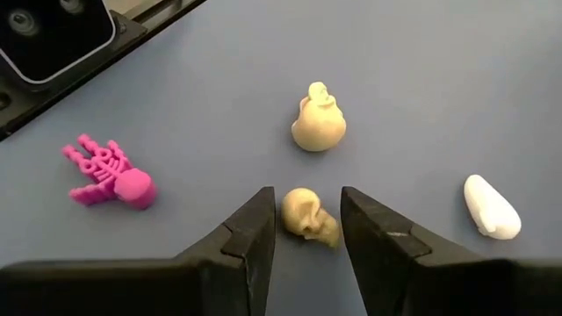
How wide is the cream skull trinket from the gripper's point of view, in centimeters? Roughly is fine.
2 cm
